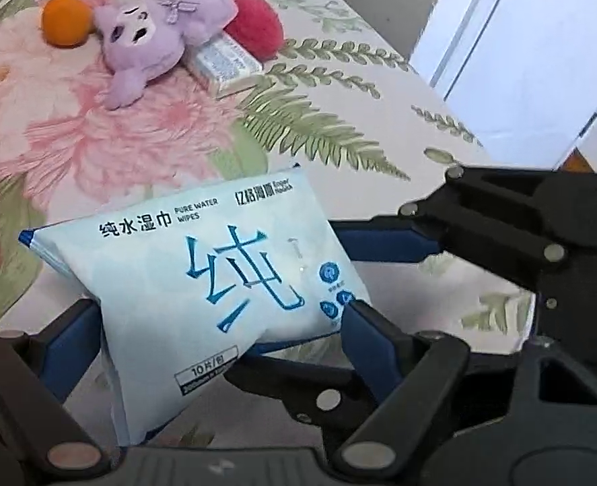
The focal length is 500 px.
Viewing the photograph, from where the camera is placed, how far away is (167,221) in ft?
0.54

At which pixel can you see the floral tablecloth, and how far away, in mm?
[145, 140], 313 mm

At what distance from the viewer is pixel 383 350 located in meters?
0.12

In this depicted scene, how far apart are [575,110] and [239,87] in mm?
1318

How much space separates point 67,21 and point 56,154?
119mm

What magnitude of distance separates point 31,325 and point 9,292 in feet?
0.07

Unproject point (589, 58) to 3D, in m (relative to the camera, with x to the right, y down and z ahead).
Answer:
(0.784, -0.447, 1.098)

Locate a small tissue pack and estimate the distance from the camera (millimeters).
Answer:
(225, 65), 347 millimeters

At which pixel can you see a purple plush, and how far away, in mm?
(153, 29), 318 mm

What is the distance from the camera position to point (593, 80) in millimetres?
1214

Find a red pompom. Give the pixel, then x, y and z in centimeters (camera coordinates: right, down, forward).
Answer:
(256, 24), at (-3.0, -17.0, 36.9)

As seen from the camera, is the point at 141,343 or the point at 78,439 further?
the point at 141,343

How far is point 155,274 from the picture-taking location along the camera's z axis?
0.15 meters

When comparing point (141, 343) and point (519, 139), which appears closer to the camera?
point (141, 343)

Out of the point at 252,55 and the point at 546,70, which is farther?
the point at 546,70

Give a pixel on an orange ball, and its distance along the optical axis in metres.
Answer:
(67, 21), 0.323 metres

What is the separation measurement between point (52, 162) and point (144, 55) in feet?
0.32

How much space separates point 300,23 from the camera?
1.483 feet

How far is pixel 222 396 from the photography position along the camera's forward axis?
0.767 feet

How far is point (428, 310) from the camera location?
0.30 m

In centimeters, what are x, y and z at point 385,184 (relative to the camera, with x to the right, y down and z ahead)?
(6.3, -4.1, 35.6)

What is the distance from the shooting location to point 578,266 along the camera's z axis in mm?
150
